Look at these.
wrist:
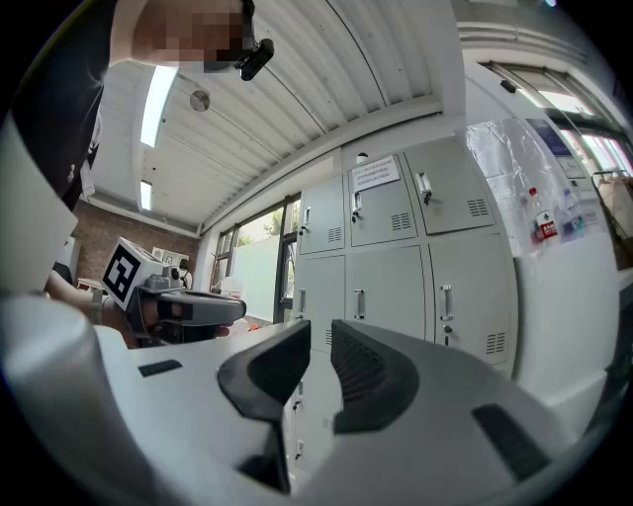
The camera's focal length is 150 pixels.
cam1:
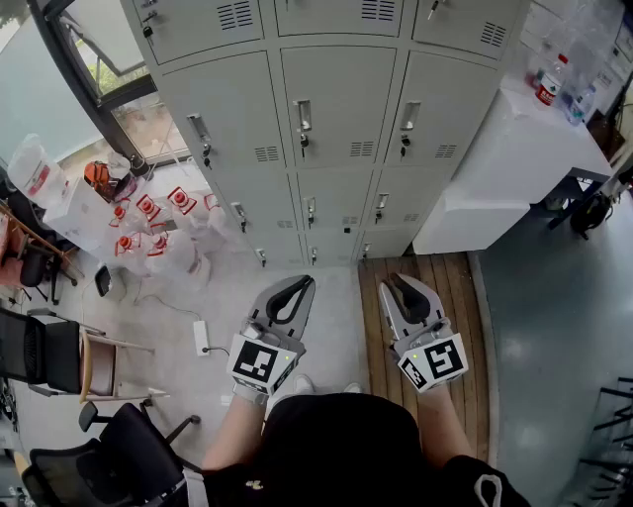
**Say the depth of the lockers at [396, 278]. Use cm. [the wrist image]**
about 48.2 centimeters

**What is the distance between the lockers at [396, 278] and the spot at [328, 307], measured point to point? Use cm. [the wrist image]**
about 29.9 centimeters

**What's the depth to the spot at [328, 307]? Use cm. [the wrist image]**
about 60.3 centimeters

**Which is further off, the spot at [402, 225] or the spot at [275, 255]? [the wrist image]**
the spot at [275, 255]

